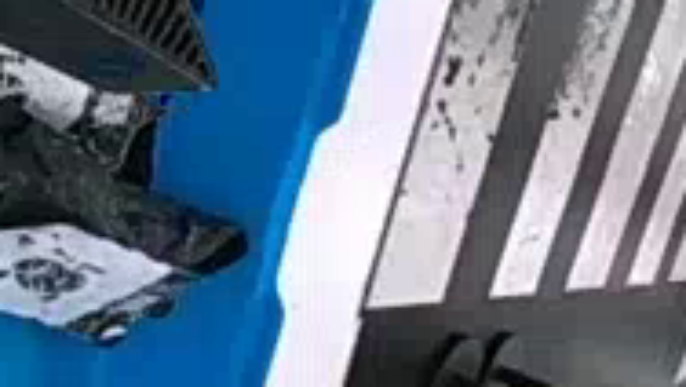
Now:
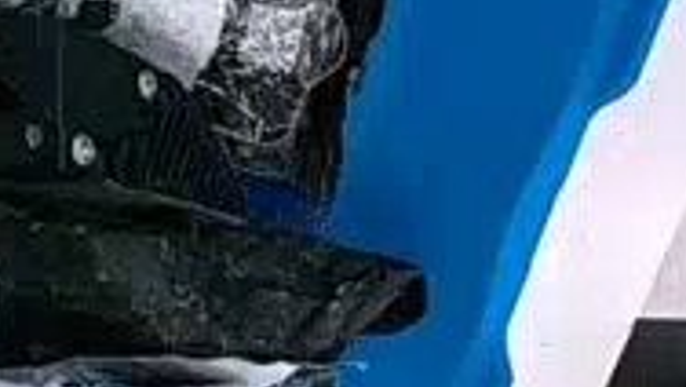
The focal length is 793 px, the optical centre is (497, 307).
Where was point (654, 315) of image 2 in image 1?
[388, 303]
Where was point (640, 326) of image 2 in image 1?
[373, 316]
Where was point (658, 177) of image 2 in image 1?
[368, 174]
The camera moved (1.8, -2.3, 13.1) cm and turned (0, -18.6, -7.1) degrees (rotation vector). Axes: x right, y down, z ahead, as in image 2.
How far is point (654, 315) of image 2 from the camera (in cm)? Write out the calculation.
Match in image 1: (388, 303)
Lens distortion: small
With the camera's turn undone = (388, 303) rotated by (0, 18.6, 7.1) degrees = (649, 306)
Shift in y = 306 − 315 = -9 px, too small to triangulate
Depth ≈ 197.7 cm
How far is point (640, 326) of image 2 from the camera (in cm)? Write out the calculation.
Match in image 1: (373, 316)
Lens distortion: small
With the camera's turn undone = (373, 316) rotated by (0, 18.6, 7.1) degrees = (632, 317)
Shift in y = 317 − 326 = -9 px, too small to triangulate
Depth ≈ 195.0 cm
